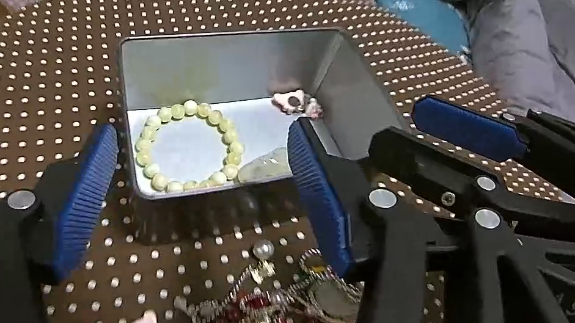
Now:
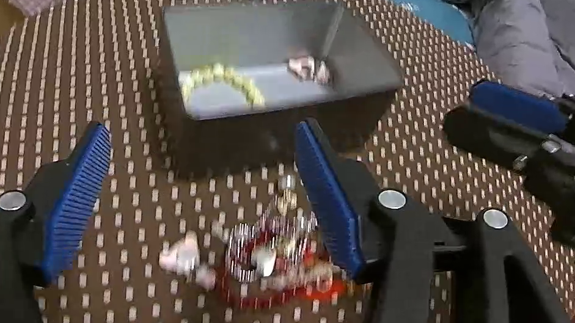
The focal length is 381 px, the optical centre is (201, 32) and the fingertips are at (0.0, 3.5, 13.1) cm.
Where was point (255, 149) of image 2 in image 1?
[229, 209]
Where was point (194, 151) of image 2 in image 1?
[158, 208]
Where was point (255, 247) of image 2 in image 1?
out of view
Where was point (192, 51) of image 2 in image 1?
[161, 84]
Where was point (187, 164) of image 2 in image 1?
[150, 224]
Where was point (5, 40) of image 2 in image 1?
out of view
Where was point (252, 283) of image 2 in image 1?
out of view
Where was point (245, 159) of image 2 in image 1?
[216, 220]
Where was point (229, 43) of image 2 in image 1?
[204, 75]
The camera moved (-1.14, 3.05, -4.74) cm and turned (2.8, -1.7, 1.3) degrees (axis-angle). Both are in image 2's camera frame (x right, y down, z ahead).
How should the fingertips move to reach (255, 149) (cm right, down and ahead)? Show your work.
Match in image 1: (229, 209)
Lens distortion: too large to triangulate
Depth ≈ 20.9 cm
Right of the camera ≈ 3.1 cm
Down from the camera ≈ 6.7 cm
Offset = (right, down, depth) - fingertips = (3.1, 6.7, 20.9) - (0.0, 3.5, 13.1) = (3.1, 3.2, 7.8) cm
Between the fingers? no
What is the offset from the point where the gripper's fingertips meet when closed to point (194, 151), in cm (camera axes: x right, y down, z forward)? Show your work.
Match in image 1: (158, 208)
Lens distortion: too large to triangulate
Depth ≈ 19.6 cm
Right of the camera ≈ -0.4 cm
Down from the camera ≈ 6.3 cm
Offset = (right, down, depth) - fingertips = (-0.4, 6.3, 19.6) - (0.0, 3.5, 13.1) = (-0.4, 2.8, 6.5) cm
Between the fingers? no
